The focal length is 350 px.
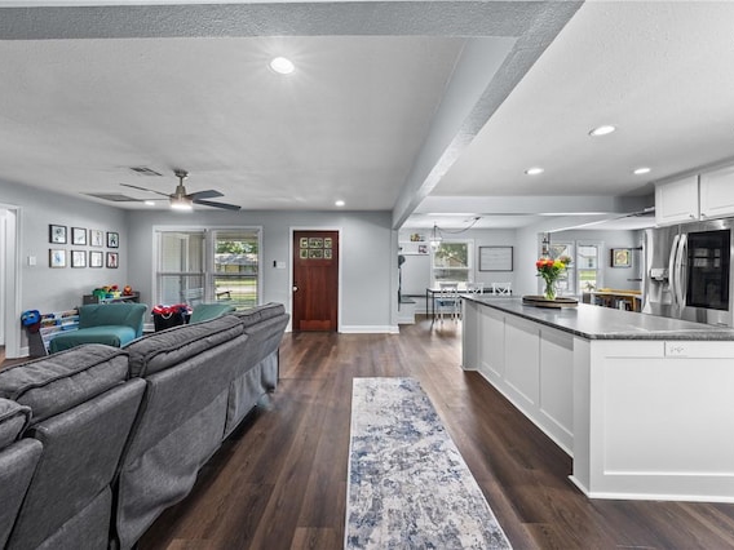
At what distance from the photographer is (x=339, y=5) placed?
3.60ft

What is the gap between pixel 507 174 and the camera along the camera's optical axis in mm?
3859

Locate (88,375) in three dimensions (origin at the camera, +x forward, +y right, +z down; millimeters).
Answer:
(1141, -936, 336)

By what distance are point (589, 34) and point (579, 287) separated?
8.67 m

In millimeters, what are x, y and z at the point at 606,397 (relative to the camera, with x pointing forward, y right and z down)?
(1881, 1267, 648)

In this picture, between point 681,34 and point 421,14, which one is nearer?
point 421,14

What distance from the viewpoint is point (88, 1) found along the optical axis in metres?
1.08

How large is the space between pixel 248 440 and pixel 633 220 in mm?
7737

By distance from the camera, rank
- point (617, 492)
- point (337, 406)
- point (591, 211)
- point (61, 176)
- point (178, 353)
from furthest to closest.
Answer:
point (591, 211) → point (61, 176) → point (337, 406) → point (617, 492) → point (178, 353)

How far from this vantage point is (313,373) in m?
3.89

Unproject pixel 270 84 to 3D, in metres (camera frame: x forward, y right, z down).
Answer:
(2.10, -0.59, -1.16)

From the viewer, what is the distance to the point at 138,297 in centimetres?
651

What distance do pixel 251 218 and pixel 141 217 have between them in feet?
6.93

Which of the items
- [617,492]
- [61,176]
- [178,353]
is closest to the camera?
[178,353]

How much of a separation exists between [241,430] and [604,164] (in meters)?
4.09

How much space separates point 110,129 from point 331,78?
6.50 feet

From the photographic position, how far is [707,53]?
1713mm

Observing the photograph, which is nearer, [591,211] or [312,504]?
[312,504]

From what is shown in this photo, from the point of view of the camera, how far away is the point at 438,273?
9464mm

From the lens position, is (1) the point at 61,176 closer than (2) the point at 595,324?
No

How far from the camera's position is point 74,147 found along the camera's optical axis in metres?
3.14

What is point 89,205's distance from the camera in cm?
562

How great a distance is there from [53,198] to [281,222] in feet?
11.0
